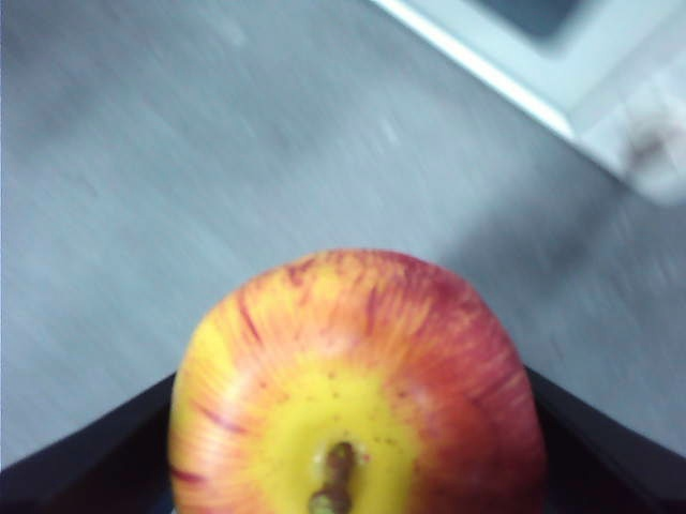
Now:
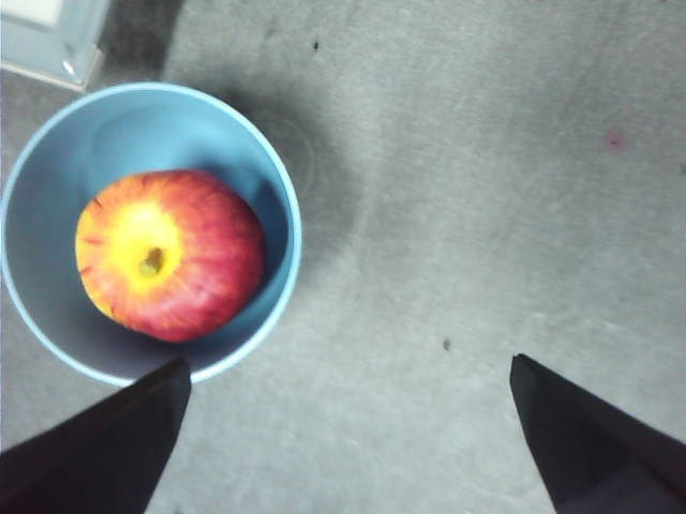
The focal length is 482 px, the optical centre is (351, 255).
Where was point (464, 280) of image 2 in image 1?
out of view
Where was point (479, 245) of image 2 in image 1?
out of view
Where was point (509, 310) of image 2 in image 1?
out of view
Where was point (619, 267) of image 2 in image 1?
out of view
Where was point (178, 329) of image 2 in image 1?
out of view
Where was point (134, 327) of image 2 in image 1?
out of view
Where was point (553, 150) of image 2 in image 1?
out of view
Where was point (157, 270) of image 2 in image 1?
out of view
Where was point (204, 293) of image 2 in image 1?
out of view
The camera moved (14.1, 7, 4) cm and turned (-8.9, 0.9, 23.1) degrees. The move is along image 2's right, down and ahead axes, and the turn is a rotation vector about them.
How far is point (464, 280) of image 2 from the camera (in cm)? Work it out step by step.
Same point in image 1: out of view, so can't triangulate
Estimated depth ≈ 24.6 cm
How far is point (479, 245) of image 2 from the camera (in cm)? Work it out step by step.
Same point in image 1: out of view, so can't triangulate
Estimated depth ≈ 24.6 cm
